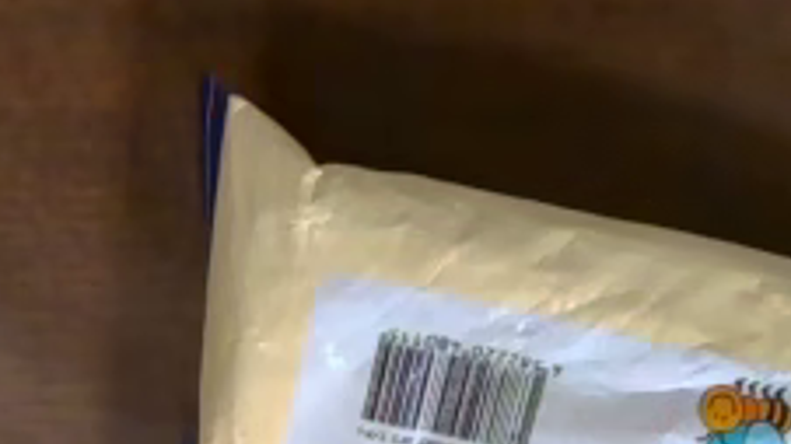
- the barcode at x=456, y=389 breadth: 1.4 centimeters.
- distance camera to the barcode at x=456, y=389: 16.5 centimeters.
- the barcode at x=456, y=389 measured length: 2.4 centimeters.
